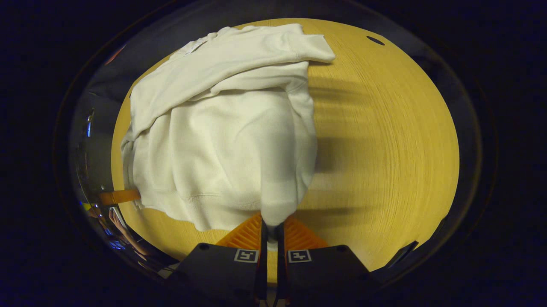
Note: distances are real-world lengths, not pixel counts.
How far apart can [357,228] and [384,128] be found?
0.499 ft

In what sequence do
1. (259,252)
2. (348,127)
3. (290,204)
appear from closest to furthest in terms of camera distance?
(259,252) < (290,204) < (348,127)

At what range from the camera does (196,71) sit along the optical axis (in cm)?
14.5

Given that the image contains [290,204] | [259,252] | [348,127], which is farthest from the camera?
[348,127]

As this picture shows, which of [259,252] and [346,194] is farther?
[346,194]

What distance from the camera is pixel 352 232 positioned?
131 millimetres

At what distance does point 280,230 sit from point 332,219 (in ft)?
0.240

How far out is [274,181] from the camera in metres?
0.121

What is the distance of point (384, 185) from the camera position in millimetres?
128

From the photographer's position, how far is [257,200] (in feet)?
0.429

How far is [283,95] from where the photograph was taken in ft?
0.453

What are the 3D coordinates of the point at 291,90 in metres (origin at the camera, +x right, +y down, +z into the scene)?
(0.019, -0.086, 0.136)

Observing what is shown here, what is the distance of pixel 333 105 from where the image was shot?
0.147 metres

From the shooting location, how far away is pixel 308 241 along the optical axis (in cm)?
8.4

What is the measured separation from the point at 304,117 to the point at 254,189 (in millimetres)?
97

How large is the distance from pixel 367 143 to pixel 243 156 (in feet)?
0.469

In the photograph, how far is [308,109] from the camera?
137mm

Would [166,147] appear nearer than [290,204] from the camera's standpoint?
No

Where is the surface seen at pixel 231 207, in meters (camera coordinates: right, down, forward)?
(-0.047, 0.061, 0.134)

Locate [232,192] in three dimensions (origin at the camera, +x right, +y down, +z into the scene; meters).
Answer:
(-0.044, 0.041, 0.132)

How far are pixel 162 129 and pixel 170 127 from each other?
3.5 cm

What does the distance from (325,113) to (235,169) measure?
12.5cm
